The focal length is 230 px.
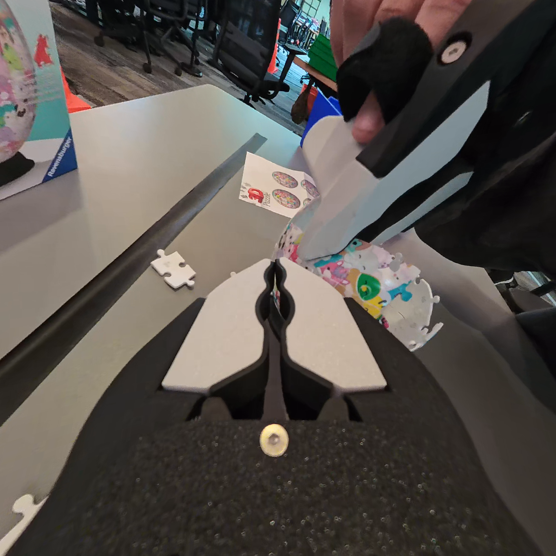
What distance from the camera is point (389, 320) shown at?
0.406ft

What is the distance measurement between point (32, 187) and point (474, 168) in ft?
0.991

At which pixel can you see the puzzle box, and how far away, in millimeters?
[30,90], 155 millimeters

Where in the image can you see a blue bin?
(322, 111)

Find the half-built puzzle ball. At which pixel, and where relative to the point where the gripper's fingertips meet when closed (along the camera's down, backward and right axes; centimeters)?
(376, 285), offset (1.4, 2.6, 5.1)

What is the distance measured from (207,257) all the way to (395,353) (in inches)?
7.29

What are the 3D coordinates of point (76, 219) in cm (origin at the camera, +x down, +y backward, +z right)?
(-4.6, -18.6, -16.1)

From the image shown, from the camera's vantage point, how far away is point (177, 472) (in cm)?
4.5

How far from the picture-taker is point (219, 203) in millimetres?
277

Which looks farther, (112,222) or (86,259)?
(112,222)

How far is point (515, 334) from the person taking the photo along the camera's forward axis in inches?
15.89

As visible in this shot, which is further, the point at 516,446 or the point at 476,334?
the point at 476,334

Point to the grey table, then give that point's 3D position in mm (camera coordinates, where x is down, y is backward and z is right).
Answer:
[135,168], at (-119, -253, -154)

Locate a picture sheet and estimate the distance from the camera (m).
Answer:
(270, 189), 0.350 m

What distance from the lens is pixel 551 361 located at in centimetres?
38.0

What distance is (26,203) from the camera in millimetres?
177

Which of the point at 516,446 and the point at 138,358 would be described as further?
the point at 516,446

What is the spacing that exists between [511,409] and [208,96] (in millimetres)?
698

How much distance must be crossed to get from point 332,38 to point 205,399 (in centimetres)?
17.3

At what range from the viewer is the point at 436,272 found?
423mm

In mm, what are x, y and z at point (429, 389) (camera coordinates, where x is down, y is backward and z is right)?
(30, -62, 41)

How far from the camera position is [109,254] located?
7.10 inches
